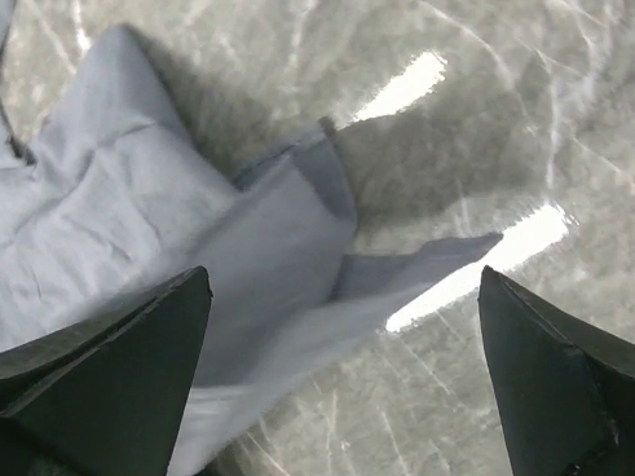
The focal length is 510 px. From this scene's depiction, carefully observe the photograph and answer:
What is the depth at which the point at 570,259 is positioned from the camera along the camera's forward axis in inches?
10.30

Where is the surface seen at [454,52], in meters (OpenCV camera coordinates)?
(0.069, -0.094, 0.249)

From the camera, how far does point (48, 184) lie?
0.457 meters

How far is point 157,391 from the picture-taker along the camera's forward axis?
0.380 ft

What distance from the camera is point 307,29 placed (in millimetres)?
284

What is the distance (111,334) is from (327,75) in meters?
0.225

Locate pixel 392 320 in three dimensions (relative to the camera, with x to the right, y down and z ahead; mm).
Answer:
(50, 54, 338)

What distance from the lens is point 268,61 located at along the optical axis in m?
0.304

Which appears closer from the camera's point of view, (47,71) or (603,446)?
(603,446)

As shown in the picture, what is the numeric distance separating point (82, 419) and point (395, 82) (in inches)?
9.10

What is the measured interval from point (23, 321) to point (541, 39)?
1.887ft

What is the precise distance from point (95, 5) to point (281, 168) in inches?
7.06

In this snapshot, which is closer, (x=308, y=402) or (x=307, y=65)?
(x=307, y=65)

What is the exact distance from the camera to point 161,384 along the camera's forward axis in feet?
0.388

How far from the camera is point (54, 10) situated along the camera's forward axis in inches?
14.81

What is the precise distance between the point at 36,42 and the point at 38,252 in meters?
0.202

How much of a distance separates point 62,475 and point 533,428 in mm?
83

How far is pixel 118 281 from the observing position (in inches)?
17.49

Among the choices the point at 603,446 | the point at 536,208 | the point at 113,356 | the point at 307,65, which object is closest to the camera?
the point at 603,446

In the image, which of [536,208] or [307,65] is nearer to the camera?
[536,208]

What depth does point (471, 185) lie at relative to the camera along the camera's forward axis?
27.3cm

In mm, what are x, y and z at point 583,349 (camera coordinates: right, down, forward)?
(45, 19, 82)

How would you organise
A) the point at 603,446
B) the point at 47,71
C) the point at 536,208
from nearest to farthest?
the point at 603,446 < the point at 536,208 < the point at 47,71
